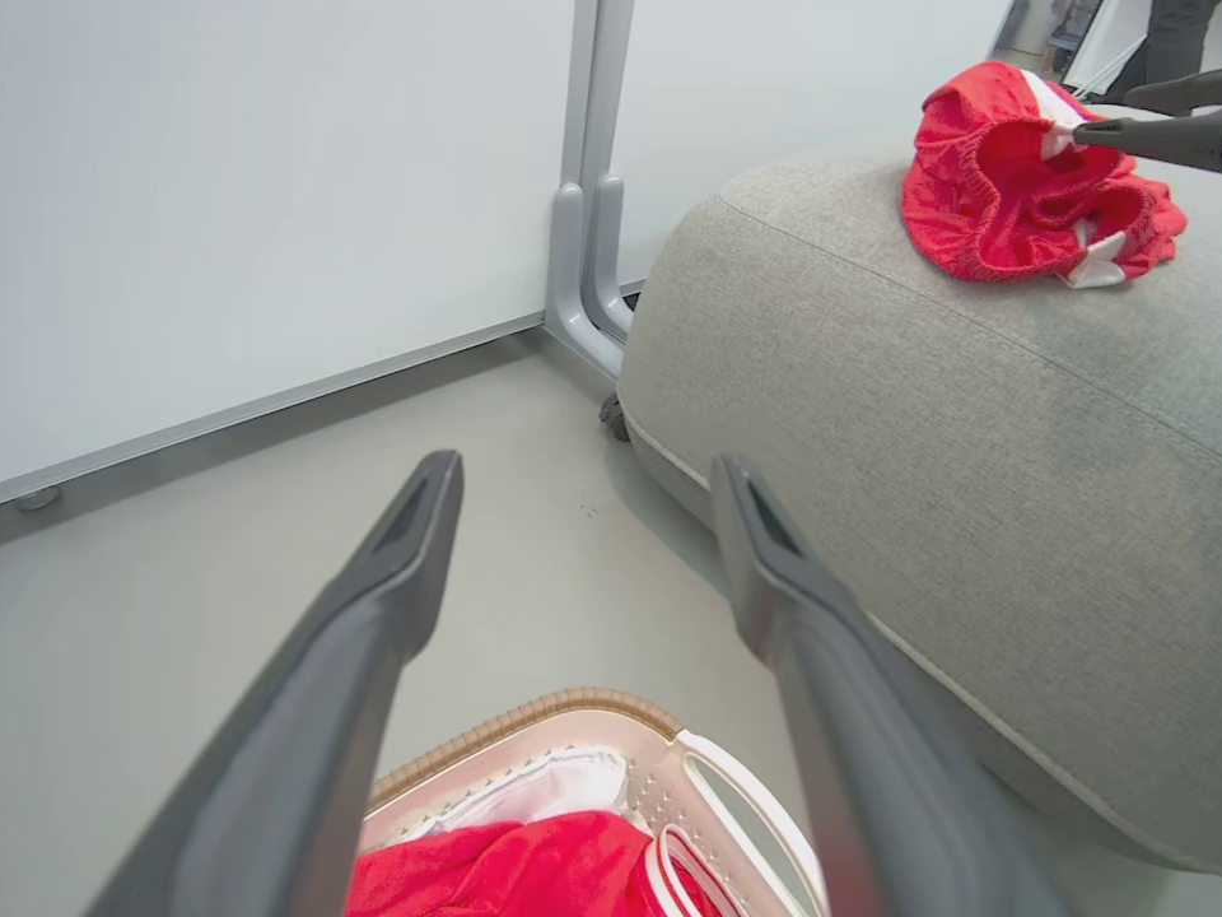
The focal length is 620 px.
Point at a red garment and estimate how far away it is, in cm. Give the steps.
Location: (1029, 205)
Edges: (916, 154), (1185, 222)
Span in pixels = sqrt((1185 - 916)**2 + (222 - 154)**2) = 277 px
Actual span ~ 17.6 cm
Distance from the camera = focal length * actual span / span in pixels = 620 * 17.6 / 277 = 39.4 cm
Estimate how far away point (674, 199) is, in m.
0.843
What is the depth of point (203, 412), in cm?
61.1
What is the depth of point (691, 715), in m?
0.528
